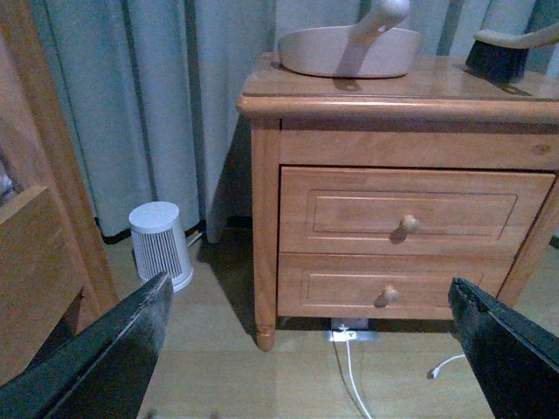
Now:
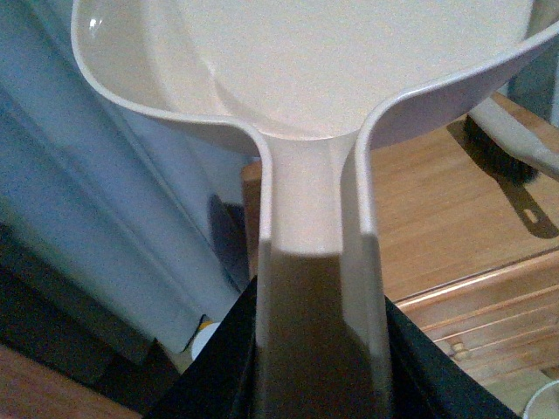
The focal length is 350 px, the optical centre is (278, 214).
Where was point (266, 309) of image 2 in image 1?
moved
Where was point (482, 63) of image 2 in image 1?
out of view
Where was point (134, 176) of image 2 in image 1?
[164, 69]
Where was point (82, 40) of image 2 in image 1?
out of view
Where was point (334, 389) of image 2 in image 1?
out of view
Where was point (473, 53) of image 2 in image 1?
out of view
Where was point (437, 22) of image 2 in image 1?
out of view
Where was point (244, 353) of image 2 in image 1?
on the gripper
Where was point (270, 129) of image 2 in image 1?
out of view
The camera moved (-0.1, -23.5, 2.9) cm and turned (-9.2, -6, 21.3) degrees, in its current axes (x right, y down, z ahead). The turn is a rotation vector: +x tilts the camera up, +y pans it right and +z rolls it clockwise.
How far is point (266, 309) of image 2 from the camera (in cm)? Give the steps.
Match in image 1: it moved, so can't triangulate
Estimated depth ≈ 7.6 cm
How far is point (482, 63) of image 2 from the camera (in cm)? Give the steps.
Match in image 1: out of view, so can't triangulate
Estimated depth ≈ 8.3 cm
